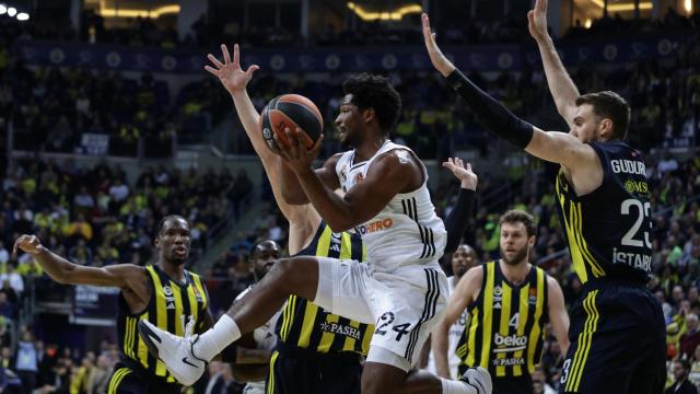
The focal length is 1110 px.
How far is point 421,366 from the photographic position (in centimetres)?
1105

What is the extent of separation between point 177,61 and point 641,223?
29006mm

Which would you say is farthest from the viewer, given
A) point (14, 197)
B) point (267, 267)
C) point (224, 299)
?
point (14, 197)

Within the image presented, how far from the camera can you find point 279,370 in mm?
7363

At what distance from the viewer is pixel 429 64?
106ft

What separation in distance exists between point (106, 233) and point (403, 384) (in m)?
21.0

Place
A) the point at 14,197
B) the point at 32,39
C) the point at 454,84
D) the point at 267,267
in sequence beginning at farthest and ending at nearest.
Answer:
1. the point at 32,39
2. the point at 14,197
3. the point at 267,267
4. the point at 454,84

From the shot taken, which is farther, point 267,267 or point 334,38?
point 334,38

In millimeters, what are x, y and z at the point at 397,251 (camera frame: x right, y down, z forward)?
(286, 325, 6668)

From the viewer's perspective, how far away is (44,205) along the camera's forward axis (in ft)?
91.5

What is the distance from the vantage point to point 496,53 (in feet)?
104

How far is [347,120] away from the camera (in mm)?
6859

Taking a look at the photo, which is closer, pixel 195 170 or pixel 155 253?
pixel 155 253

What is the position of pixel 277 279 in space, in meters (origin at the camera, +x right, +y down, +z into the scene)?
(-0.42, 0.48, 6.45)

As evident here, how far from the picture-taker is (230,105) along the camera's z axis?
32.3 metres

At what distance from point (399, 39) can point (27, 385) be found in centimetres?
1656

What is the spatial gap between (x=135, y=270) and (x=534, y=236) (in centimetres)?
337

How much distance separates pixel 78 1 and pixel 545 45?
29.8 m

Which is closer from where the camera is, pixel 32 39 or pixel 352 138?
pixel 352 138

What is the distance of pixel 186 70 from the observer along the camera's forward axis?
34312mm

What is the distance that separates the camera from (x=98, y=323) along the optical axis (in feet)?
76.5

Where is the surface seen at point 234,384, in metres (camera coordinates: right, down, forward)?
(-1.40, 2.27, 13.43)

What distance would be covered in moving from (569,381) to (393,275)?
1193mm
